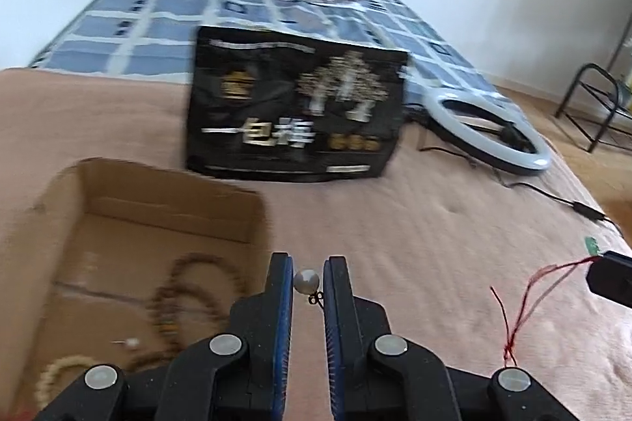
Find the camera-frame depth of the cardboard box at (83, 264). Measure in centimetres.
Around 27.8 cm
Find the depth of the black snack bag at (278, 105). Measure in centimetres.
Around 39.6 cm
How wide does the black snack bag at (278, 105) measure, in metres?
Around 0.152 m
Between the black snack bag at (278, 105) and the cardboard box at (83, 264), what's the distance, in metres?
Around 0.236 m
